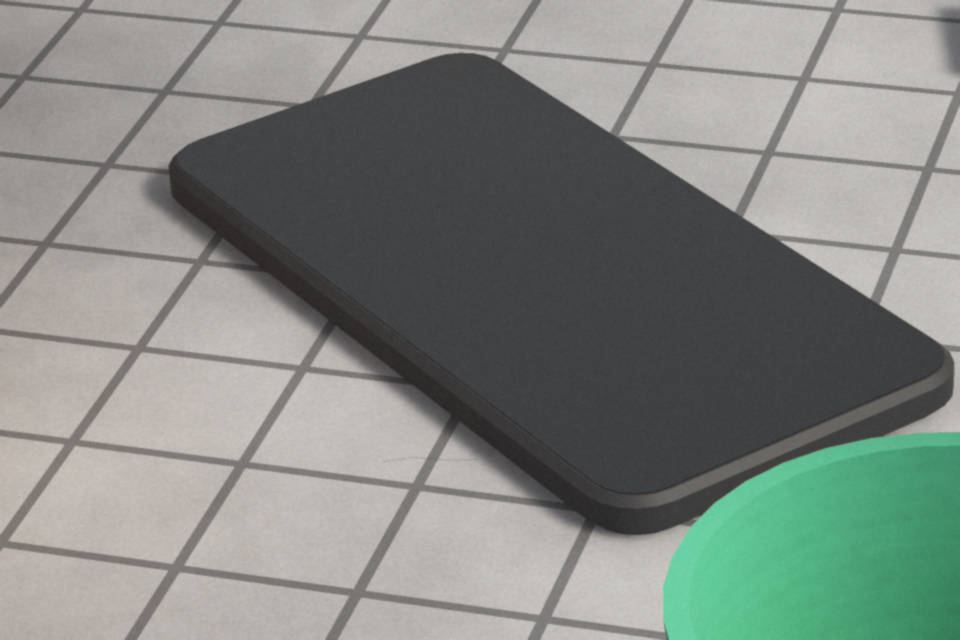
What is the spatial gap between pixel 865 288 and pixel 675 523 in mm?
87

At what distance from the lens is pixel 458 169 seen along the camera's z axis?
717 millimetres

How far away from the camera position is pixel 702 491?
0.621m

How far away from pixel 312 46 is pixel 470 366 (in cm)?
14.9

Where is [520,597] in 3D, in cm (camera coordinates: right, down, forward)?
(0.7, 4.6, 60.8)

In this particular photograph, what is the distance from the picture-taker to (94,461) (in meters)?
0.650

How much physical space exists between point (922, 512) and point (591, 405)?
20.2cm

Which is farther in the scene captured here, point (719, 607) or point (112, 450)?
point (112, 450)

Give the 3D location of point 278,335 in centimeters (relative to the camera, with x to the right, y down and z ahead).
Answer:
(-3.7, 0.3, 68.3)

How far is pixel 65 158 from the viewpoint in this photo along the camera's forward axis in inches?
29.37

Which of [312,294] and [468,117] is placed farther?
[468,117]

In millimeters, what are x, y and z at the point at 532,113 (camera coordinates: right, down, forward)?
(11, -41, 735)

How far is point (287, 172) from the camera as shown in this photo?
0.719 metres

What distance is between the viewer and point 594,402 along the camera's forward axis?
643mm

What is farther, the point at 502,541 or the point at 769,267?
the point at 769,267

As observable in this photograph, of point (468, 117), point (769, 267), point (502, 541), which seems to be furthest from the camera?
point (468, 117)

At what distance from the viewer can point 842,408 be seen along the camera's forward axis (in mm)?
637

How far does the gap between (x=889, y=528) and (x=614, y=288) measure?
0.773ft

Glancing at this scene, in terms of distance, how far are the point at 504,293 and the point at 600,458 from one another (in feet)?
0.192

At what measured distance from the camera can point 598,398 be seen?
25.34 inches

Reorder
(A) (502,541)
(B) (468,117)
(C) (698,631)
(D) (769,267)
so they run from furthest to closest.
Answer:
(B) (468,117)
(D) (769,267)
(A) (502,541)
(C) (698,631)

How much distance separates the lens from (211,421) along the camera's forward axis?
2.161 ft

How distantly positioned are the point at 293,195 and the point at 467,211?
0.115 ft
